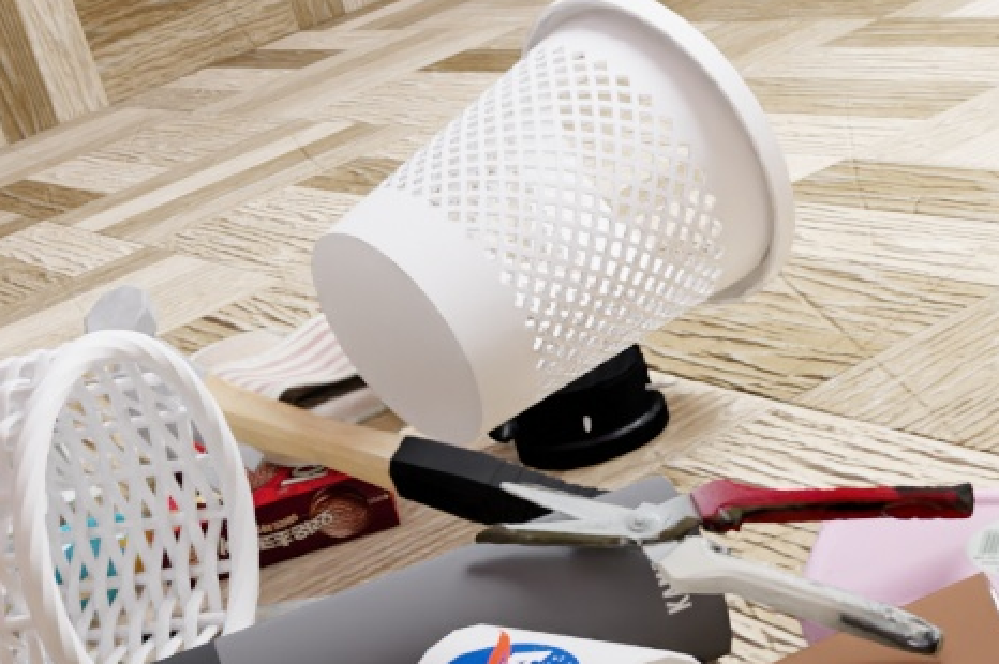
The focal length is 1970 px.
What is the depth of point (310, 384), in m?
1.164
